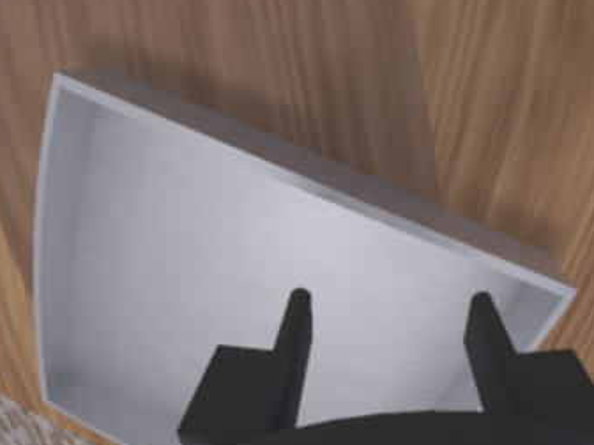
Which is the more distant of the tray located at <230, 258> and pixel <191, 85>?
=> tray located at <230, 258>
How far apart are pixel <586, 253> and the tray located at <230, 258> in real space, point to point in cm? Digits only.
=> 20.7
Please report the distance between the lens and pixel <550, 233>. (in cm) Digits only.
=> 20.1
